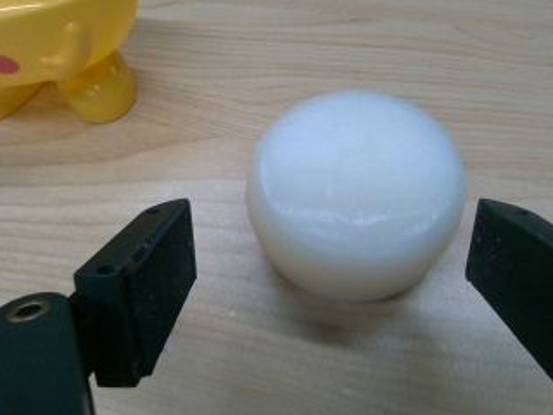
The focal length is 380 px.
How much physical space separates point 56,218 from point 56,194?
1.2 centimetres

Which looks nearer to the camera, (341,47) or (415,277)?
(415,277)

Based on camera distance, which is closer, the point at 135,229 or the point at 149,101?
the point at 135,229

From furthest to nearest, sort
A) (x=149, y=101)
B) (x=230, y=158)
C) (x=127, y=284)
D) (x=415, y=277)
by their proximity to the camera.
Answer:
1. (x=149, y=101)
2. (x=230, y=158)
3. (x=415, y=277)
4. (x=127, y=284)

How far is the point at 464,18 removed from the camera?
0.195 metres

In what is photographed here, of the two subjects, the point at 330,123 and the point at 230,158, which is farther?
the point at 230,158

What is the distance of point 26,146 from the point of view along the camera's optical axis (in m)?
0.175

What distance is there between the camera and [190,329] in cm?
12.5

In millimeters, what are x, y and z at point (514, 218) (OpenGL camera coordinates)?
(52, -2, -79)

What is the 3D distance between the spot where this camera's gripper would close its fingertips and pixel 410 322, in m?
0.042

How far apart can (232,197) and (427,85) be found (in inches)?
4.15

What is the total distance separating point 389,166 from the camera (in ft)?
0.345

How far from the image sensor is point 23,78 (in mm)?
148

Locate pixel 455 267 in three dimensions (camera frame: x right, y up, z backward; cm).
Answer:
(6.2, -2.1, -12.6)

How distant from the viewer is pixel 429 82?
17.3 centimetres

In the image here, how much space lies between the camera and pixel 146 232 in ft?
0.258

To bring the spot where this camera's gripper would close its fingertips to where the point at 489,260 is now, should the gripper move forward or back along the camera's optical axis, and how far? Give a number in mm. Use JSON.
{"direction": "back", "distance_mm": 26}

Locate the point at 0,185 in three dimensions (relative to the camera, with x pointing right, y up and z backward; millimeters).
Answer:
(-115, 9, -164)

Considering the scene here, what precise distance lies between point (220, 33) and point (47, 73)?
0.093m

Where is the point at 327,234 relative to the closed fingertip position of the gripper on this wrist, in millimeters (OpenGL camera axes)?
(-2, -1, 12)

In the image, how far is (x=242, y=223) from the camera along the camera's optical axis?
143mm

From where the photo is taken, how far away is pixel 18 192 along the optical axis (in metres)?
0.161

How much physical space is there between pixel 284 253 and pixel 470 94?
125mm

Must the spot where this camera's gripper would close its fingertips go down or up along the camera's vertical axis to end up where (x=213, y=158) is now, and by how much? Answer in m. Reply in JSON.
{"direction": "up", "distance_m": 0.027}

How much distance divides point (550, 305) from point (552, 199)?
88 mm

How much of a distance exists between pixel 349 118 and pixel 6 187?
14.5 centimetres

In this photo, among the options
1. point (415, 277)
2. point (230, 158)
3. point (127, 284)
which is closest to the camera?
point (127, 284)
